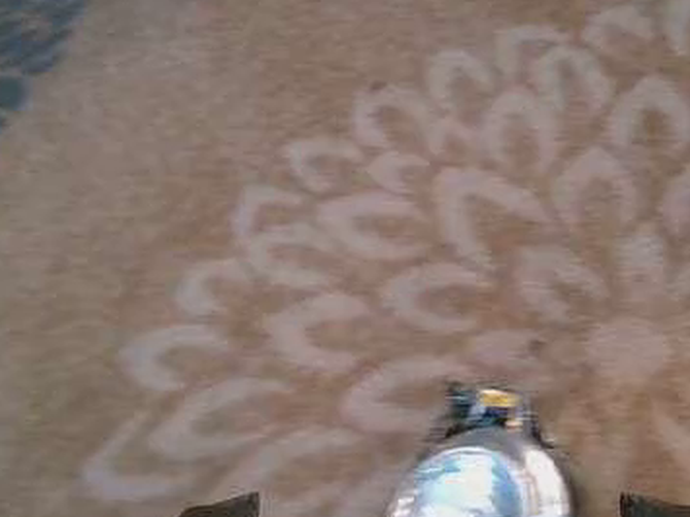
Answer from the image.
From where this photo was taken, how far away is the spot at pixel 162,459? It's about 32.5 cm away.
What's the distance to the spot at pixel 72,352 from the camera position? Roughly 38.4 cm from the viewpoint.
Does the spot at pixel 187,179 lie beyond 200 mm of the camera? Yes.
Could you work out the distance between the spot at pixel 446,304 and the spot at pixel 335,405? My estimate is 6.4 cm.
